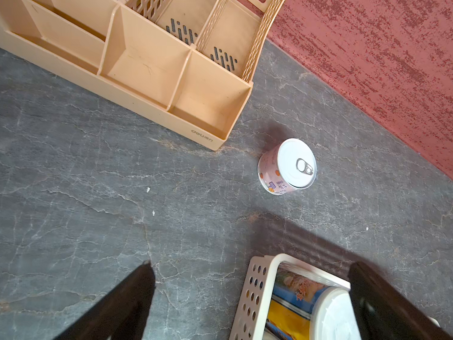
Determine whether the chicken noodle can at pixel (286, 166) is positioned to the right of the gripper in the frame. Answer yes or no.
=> yes
How much should the hand move in the plane normal to the approach direction to point right at the tan slotted file organizer at pixel (162, 49) (centimetres)?
=> left: 10.8 cm, then up: 8.7 cm
How far past the fingertips, in the pointing direction, is the tan slotted file organizer at pixel (162, 49) (centimetres)?
=> 21.4 cm
How far to go forward till I'm level with the chicken noodle can at pixel (286, 166) (centimetres)?
=> 20.2 cm
